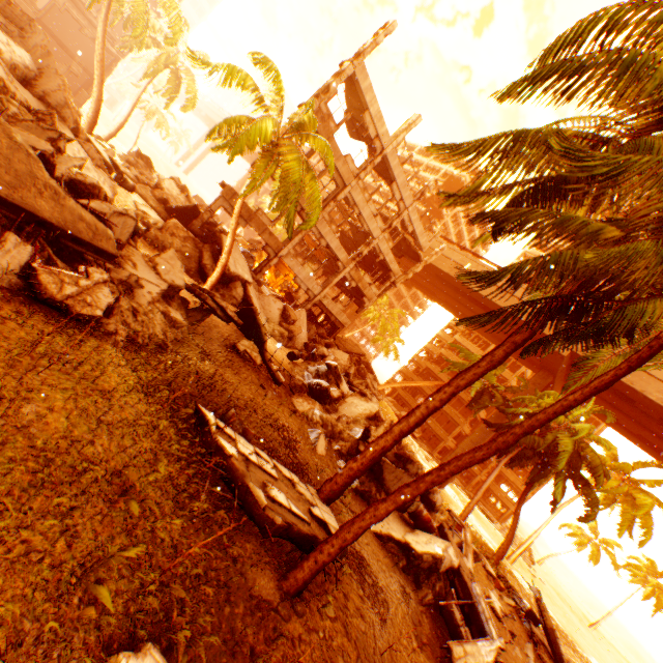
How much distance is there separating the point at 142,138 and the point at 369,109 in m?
81.0

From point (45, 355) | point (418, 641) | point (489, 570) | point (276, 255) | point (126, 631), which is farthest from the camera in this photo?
point (276, 255)

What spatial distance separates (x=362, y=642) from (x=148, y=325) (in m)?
8.09

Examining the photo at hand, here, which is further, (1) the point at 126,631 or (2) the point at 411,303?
(2) the point at 411,303

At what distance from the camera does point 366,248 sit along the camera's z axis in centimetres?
2441

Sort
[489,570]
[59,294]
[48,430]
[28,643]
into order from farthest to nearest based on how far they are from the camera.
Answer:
[489,570] > [59,294] > [48,430] > [28,643]

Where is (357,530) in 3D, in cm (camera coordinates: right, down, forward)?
(42, 314, 522)

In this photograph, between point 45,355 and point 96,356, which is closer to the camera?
point 45,355

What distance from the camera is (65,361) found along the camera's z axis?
458cm

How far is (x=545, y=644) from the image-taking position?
1672 cm

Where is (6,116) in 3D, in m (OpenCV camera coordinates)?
(-7.40, -4.90, 7.55)

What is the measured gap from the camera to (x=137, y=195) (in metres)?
17.7

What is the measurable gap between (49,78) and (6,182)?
979cm

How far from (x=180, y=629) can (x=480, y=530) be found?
35515mm

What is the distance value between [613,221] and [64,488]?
312 inches

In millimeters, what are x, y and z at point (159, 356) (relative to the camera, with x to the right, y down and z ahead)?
(-4443, 654, 8539)

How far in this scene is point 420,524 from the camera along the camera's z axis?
416 inches

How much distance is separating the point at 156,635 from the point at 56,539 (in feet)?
4.28

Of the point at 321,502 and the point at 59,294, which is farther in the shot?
the point at 321,502

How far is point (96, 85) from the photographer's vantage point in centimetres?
1733

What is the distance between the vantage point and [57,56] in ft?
108

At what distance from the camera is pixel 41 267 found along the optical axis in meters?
5.11

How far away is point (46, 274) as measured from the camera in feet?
16.7
